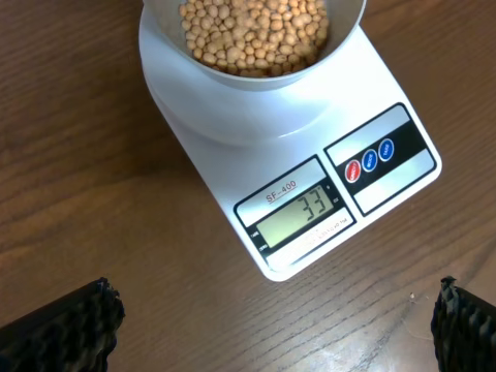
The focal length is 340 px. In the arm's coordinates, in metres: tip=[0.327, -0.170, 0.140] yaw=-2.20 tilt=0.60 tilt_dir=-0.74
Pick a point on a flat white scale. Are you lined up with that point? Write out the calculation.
Flat white scale: at (206, 176)
Going straight down, the gripper lands at: (262, 264)
Gap right in the picture: about -0.038 m
Gap up in the picture: about 0.057 m
Picture right, in the arm's axes = (cos(yaw), sin(yaw)) = (cos(-2.20), sin(-2.20)) = (-0.589, -0.808)
Picture up, in the arm's axes = (-sin(yaw), cos(yaw)) = (0.808, -0.589)
Move = gap right * picture right + gap up * picture up = -0.038 * (-0.589, -0.808) + 0.057 * (0.808, -0.589) = (0.068, -0.003) m
Target = tip + move = (0.327, -0.170) + (0.068, -0.003) = (0.395, -0.173) m
Distance to move = sqrt(0.068^2 + (-0.003)^2) = 0.068 m
Lined up (within 0.02 m)? 0.068 >= 0.02, so no
